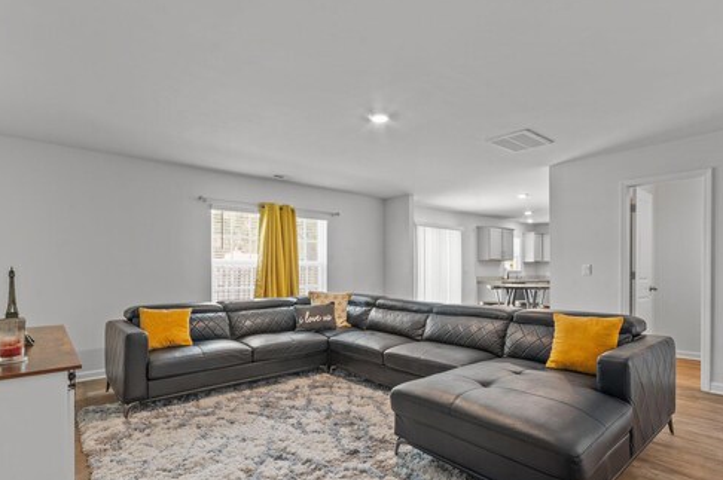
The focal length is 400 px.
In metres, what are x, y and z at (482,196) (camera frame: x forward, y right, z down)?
(6.94, 2.13, -0.74)

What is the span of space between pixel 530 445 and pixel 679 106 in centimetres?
294

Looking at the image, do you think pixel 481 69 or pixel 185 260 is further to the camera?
pixel 185 260

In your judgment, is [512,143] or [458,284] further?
[458,284]

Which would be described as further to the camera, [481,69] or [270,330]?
[270,330]

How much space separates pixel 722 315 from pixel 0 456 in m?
5.11

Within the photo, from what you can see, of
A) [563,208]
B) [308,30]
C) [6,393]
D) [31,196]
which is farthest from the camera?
[563,208]

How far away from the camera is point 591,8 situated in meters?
1.94

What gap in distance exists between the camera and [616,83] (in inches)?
107

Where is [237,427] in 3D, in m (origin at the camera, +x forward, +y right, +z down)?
(2.82, -0.90, 1.37)

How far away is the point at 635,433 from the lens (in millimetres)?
2096

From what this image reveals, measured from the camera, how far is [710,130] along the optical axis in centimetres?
363

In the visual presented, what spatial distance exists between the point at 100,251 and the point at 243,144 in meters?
1.93

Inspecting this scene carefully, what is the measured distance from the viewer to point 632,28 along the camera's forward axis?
2.11 metres

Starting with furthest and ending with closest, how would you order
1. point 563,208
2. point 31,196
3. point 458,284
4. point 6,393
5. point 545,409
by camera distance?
point 458,284 > point 563,208 > point 31,196 > point 545,409 > point 6,393

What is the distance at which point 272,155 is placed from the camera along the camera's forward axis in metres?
4.49

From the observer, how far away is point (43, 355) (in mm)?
1627

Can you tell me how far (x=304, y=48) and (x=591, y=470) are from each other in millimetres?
2556

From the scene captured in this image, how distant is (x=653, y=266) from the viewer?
531 centimetres

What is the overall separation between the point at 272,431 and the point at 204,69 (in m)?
2.47

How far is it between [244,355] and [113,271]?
6.20 ft

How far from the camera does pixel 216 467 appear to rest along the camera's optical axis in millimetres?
2254

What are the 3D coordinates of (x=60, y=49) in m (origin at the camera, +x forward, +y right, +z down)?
(2.36, -1.72, -1.08)
